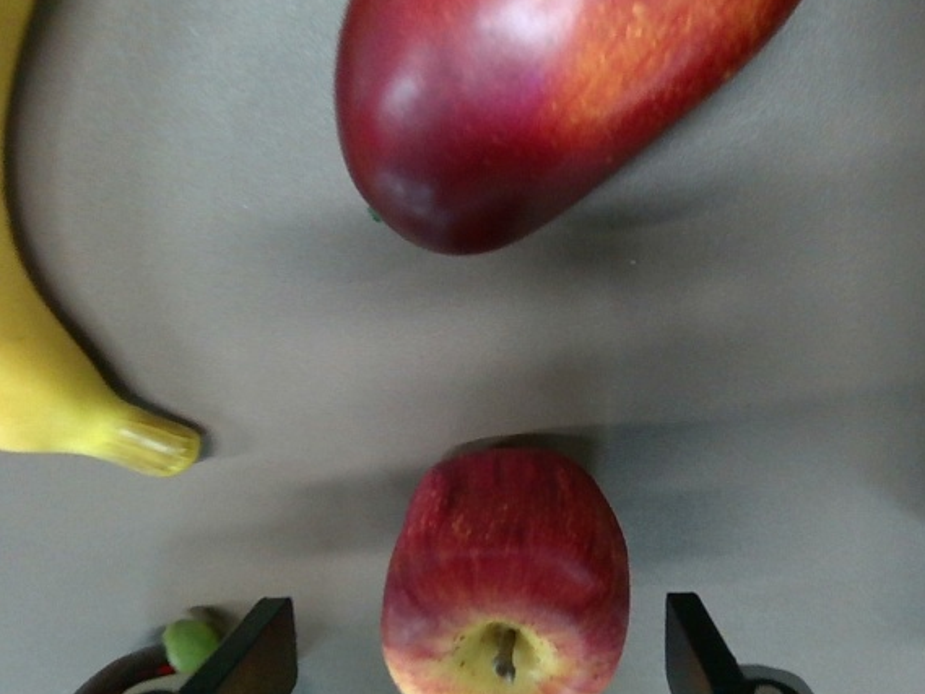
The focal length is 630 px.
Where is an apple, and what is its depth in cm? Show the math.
Location: (504, 594)
Edge pixels: (384, 591), (629, 591)
Apparent span = 629 - 384 = 245 px
True span ≈ 6.4 cm
Depth = focal length · true span / apparent span = 630 · 6.4 / 245 = 16.5 cm
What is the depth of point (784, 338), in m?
0.180
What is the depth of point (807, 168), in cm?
16.1
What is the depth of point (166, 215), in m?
0.171
